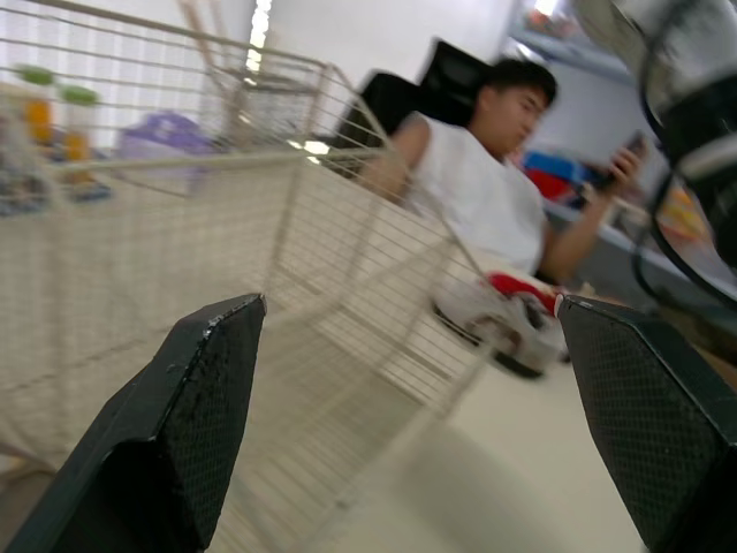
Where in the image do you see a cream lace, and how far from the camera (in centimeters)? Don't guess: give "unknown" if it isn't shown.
unknown
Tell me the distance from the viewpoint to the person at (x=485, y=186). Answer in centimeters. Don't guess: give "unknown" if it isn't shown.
approx. 113.0 centimeters
